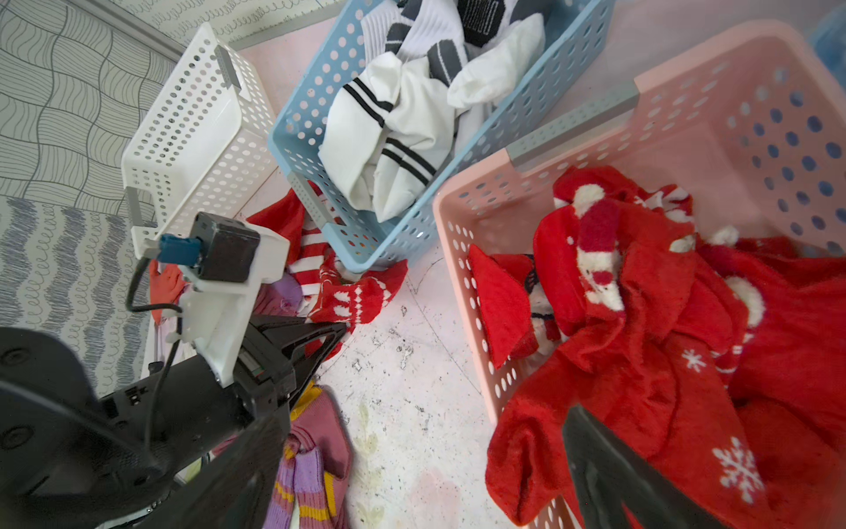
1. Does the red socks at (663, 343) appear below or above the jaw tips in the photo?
Above
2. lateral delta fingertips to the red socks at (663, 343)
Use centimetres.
Right by 14.8cm
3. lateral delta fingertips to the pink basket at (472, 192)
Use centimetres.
Right by 4.0cm
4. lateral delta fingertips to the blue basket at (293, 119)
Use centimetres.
Left by 14.4cm
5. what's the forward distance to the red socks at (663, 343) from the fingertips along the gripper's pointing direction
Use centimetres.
Approx. 7.8cm
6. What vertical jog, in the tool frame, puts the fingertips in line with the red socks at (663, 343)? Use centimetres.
Down by 3.6cm
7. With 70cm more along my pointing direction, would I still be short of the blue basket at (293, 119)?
No
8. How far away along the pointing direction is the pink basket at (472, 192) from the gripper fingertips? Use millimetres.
Approx. 169mm
